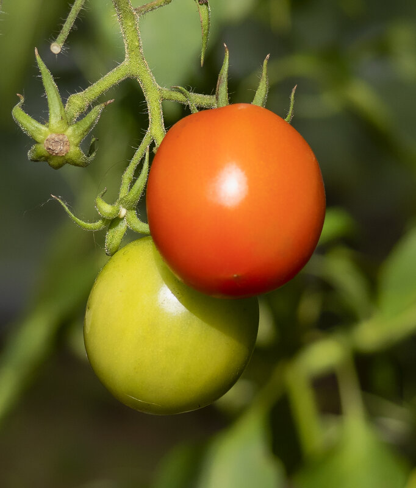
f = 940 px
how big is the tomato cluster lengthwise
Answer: The real-world length of the tomato cluster comes to approximately 102 millimeters.
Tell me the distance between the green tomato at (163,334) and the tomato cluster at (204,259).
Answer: distance from the green tomato at (163,334) to the tomato cluster at (204,259) is roughly 39 millimeters
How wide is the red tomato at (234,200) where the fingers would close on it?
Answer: The red tomato at (234,200) is approximately 59 millimeters in width.
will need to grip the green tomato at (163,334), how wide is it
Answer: A gripper closing on the green tomato at (163,334) needs an opening of about 58 millimeters.
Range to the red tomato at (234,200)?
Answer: The camera sees the red tomato at (234,200) at a depth of 285 millimeters.
